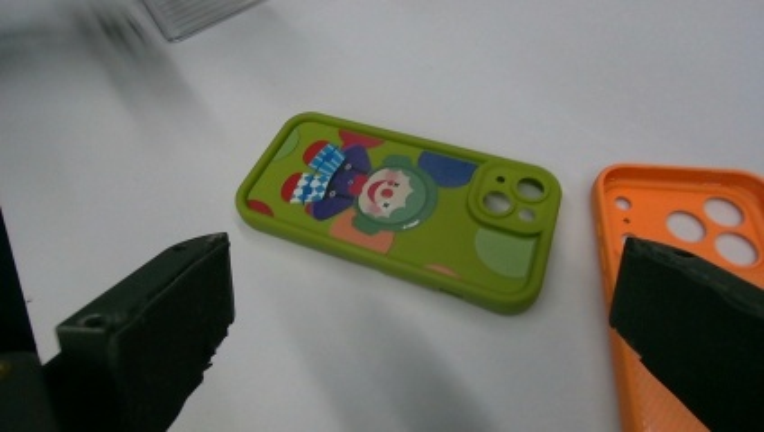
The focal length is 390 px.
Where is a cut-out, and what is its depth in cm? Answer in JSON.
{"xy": [685, 227], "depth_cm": 17.9}
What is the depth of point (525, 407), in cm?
14.6
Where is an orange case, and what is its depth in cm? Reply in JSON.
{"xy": [645, 195], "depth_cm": 18.8}
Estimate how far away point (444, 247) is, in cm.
17.4
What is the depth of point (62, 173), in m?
0.237
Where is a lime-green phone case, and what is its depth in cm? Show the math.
Location: (433, 211)
Endpoints: (265, 152), (549, 250)
Size in pixels = √((549 − 265)² + (250 − 152)²) = 300 px
Physical size ≈ 15.0 cm
Distance from the camera = focal length × physical size ÷ size in pixels = 390 × 15.0 ÷ 300 = 19.5 cm
